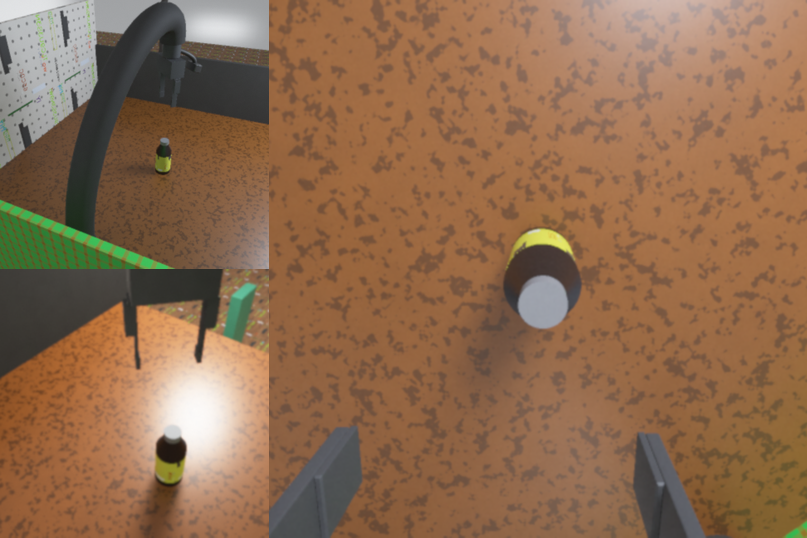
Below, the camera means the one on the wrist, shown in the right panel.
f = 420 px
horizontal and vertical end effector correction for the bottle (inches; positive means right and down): (0.5, -0.5)
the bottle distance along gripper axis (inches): 6.0
